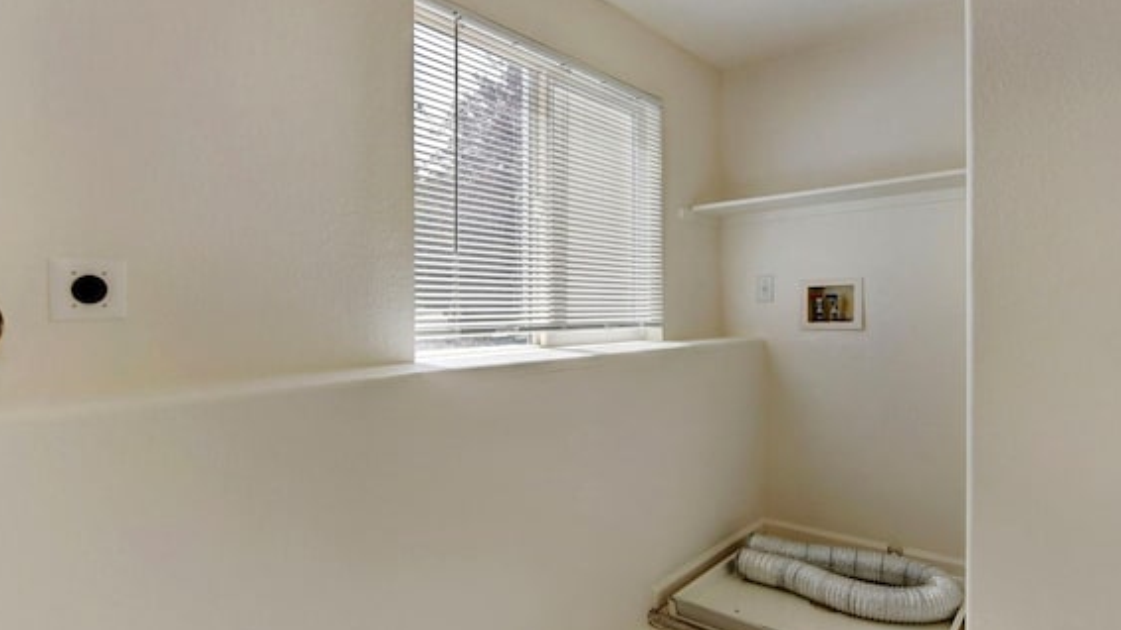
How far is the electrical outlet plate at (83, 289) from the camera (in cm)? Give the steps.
Endpoints: (49, 289), (126, 289)
True span ≈ 13.7 cm
Span in the image = 126 − 49 = 77 px
Focal length ≈ 610 px
Depth = focal length × true span / span in the image = 610 × 13.7 / 77 = 108.5 cm
